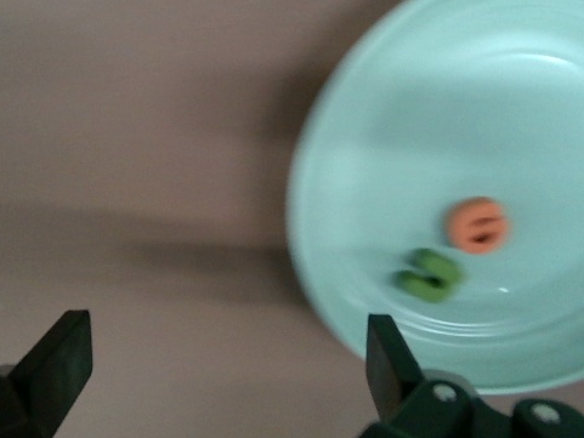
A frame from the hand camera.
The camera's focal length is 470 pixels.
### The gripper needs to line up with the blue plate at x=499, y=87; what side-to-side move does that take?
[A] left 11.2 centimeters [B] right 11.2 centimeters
[B]

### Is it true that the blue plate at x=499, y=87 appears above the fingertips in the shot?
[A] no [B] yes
[B]

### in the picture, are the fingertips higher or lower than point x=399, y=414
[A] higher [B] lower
[A]

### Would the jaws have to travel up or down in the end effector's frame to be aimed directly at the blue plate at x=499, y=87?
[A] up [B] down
[A]

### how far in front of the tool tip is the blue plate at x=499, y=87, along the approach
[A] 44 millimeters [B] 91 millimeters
[A]

